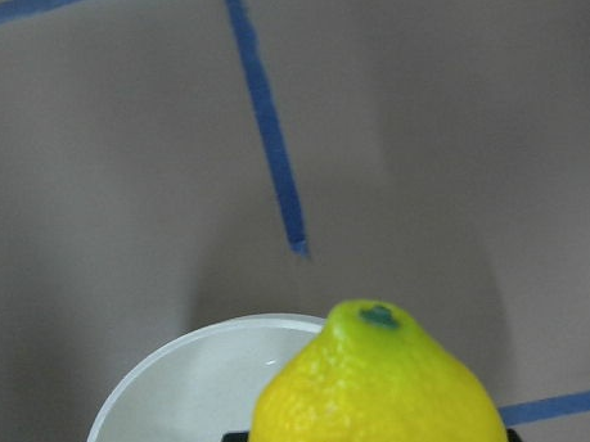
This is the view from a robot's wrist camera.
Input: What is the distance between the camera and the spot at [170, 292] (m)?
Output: approximately 0.287 m
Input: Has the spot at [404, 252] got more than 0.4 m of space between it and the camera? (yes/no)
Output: no
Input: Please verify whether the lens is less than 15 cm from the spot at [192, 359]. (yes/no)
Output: no
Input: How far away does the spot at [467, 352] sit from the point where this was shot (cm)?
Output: approximately 27.2 cm
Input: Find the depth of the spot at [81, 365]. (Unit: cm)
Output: approximately 29.8 cm
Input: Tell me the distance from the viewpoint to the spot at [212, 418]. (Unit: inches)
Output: approximately 10.9 in
